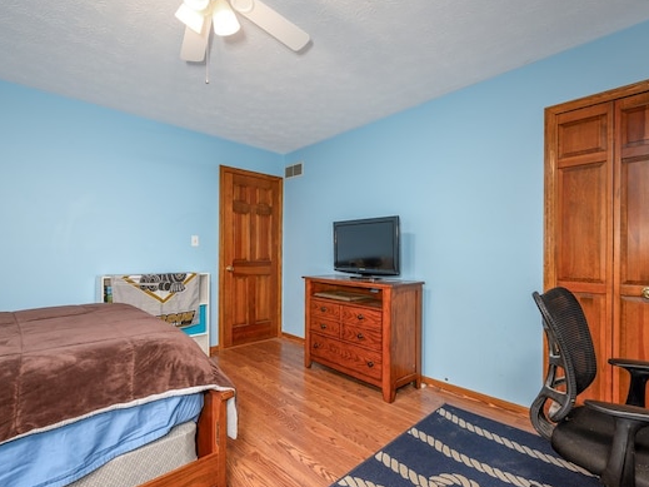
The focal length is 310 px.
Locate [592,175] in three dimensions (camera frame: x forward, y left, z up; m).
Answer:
(2.07, -1.74, 0.44)

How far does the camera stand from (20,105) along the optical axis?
2481 mm

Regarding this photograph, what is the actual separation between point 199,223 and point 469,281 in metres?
2.85

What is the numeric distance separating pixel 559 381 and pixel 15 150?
3.97m

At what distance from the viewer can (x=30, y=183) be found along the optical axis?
251cm

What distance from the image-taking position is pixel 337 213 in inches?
142

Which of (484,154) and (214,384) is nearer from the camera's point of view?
(214,384)

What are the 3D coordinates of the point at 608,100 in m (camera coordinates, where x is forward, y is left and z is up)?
(2.00, -1.77, 0.89)

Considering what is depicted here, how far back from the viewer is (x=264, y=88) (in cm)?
257

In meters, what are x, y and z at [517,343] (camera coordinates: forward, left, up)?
(2.29, -1.41, -0.74)

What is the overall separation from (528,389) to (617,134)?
1773 mm

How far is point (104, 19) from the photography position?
5.81ft

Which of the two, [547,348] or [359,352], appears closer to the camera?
[547,348]

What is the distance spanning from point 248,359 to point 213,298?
0.83 meters

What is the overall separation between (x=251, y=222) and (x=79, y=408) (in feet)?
9.97

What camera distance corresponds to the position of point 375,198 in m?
3.22

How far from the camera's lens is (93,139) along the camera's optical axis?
2.82 meters

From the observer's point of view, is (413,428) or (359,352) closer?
(413,428)

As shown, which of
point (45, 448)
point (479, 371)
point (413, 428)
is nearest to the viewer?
point (45, 448)

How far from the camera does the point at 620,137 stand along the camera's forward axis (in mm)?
1976

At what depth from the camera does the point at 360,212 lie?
3.36 metres

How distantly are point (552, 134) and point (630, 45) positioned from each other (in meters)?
0.58

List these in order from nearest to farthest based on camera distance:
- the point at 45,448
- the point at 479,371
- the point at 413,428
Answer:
the point at 45,448 → the point at 413,428 → the point at 479,371
